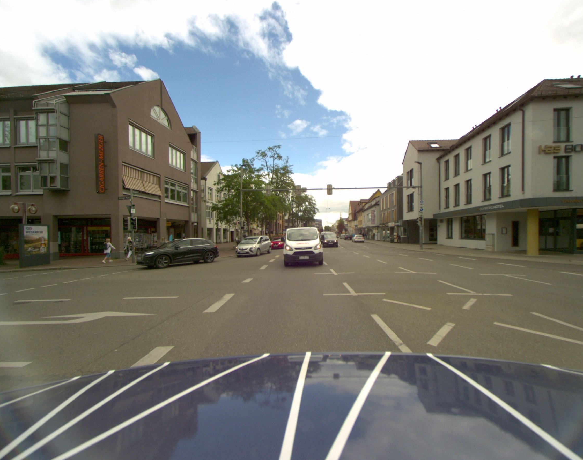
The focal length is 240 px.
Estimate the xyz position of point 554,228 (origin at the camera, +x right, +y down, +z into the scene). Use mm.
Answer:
(19115, -114, 15592)

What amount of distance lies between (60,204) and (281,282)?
775 inches

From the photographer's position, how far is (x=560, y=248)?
56.5 ft

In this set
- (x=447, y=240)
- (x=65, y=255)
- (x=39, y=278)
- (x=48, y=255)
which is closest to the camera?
(x=39, y=278)

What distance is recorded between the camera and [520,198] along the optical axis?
50.9 feet

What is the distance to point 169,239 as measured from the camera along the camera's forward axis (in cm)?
2371

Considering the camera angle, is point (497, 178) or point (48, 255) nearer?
point (48, 255)

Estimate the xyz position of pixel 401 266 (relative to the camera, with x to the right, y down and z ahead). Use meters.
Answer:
(5.71, 1.90, 11.69)

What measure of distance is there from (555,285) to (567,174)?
13.3 metres

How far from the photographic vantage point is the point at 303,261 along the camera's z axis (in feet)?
36.0

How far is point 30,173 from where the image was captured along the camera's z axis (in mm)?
21127

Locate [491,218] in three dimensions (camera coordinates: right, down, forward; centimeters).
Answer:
(1685, -96, 1853)

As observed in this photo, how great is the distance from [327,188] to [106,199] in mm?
17684

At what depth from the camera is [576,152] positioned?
46.3ft

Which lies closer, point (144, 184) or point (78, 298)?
point (78, 298)

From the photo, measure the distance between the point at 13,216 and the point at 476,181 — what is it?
3788cm

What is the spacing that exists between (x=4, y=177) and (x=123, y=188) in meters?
8.73

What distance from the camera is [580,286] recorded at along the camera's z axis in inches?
277

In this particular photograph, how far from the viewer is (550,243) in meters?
17.4

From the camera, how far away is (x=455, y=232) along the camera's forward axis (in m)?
23.9

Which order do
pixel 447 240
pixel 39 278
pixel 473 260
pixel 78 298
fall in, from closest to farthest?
pixel 78 298
pixel 39 278
pixel 473 260
pixel 447 240

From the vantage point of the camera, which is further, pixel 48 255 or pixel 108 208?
pixel 108 208

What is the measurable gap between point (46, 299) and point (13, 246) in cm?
2345
